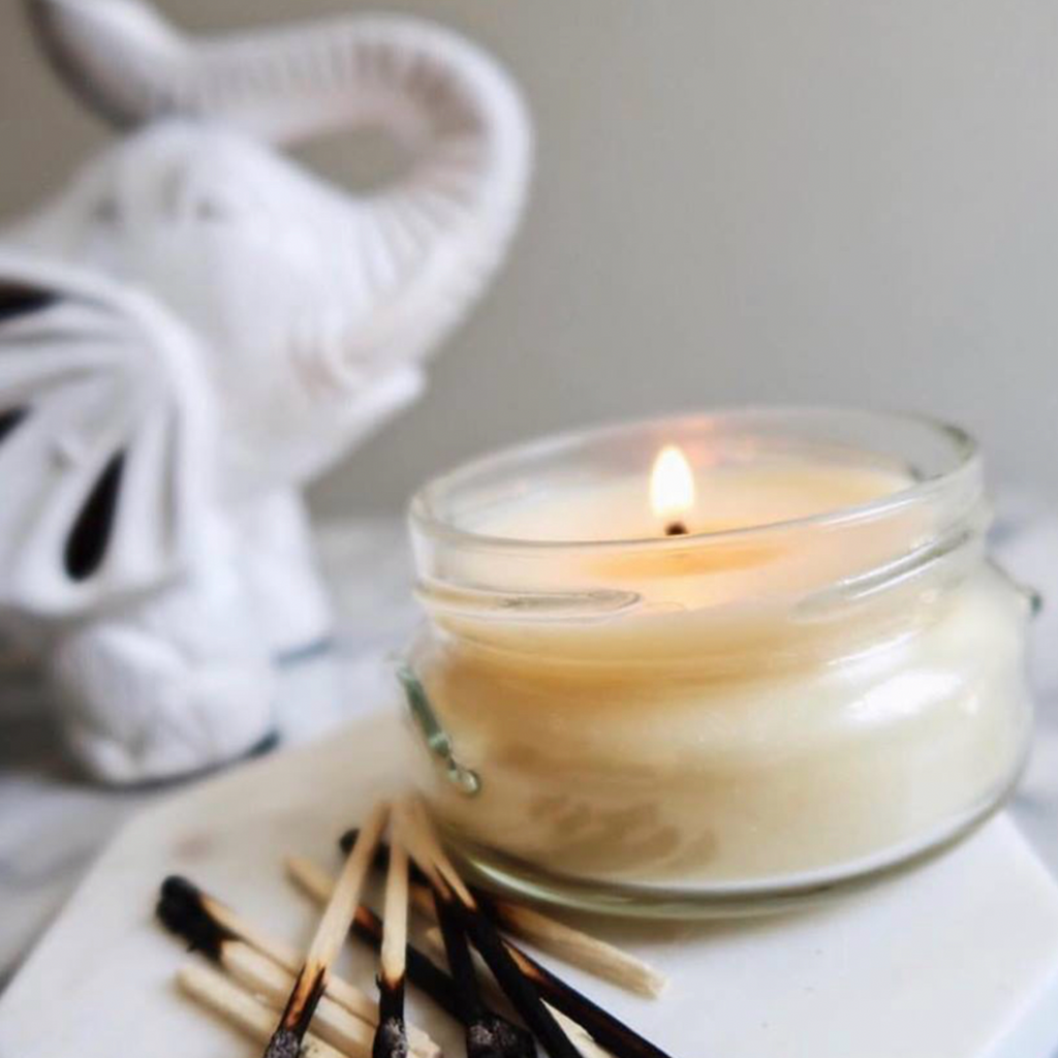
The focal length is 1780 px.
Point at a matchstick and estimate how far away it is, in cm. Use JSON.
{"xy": [553, 934], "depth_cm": 22.6}
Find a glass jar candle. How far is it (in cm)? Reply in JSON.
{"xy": [714, 659], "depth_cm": 21.9}
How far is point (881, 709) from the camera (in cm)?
22.1
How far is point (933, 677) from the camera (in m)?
0.226
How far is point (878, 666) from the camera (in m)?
0.224
